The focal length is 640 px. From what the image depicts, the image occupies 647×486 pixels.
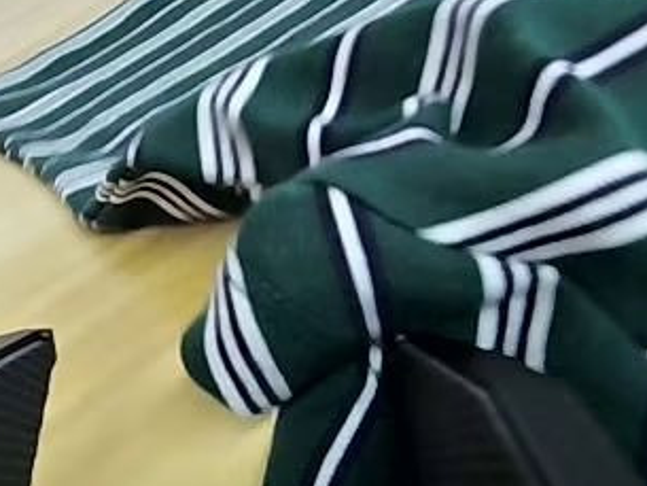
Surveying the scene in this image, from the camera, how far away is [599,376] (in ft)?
0.300

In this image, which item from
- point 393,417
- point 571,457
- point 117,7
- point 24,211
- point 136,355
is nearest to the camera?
point 571,457

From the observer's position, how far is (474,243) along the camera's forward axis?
0.096 meters

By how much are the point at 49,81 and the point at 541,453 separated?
0.230 meters

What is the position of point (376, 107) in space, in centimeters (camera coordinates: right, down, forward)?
(1.0, -2.8, 14.0)

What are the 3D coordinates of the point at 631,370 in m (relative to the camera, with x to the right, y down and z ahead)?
(0.040, 0.017, 0.094)

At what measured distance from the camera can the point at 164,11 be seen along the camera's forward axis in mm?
257

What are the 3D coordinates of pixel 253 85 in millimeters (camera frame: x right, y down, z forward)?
(-15, -34, 142)

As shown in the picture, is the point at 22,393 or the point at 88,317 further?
the point at 88,317

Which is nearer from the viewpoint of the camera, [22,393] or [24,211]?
[22,393]

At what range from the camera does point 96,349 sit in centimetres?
13.3

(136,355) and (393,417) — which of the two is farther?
(136,355)

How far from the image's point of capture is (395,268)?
0.094 m

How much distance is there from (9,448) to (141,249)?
0.275 ft

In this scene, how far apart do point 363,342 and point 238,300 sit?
21 mm

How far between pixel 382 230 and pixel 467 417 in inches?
1.16

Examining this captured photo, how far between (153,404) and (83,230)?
68 mm

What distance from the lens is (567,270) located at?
10.1cm

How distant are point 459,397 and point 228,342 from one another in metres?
0.040

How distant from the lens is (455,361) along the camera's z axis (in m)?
0.083

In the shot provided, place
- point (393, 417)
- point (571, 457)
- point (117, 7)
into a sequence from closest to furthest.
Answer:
point (571, 457)
point (393, 417)
point (117, 7)

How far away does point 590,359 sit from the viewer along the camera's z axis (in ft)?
0.304

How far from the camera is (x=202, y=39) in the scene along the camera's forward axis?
23.3cm
